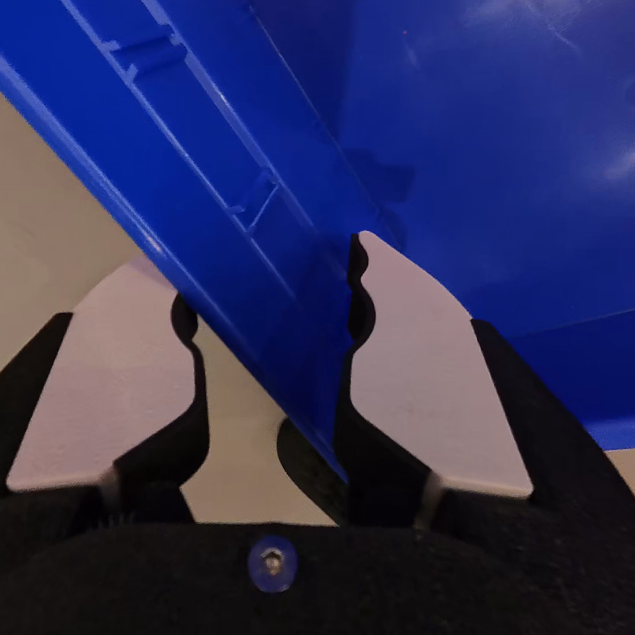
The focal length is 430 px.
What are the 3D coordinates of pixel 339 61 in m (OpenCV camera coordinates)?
(0.008, -0.093, 0.145)

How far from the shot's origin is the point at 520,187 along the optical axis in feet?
0.541

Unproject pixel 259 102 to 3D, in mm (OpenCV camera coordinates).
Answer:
(-19, -70, 129)

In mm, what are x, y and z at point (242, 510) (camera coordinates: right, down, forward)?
(-71, 170, 410)

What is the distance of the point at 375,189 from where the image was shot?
17.6 cm

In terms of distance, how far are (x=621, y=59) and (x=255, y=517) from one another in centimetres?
40.6

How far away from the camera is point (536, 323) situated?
204mm

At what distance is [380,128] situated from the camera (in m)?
0.159

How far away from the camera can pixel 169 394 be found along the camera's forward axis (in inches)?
2.93

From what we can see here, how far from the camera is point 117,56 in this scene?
3.48 inches

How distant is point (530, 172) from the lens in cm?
16.1

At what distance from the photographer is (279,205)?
12.9 cm

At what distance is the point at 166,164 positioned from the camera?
0.314ft

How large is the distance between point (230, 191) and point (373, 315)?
0.052m

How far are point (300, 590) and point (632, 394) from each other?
0.543 ft

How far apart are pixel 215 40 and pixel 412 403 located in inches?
4.57
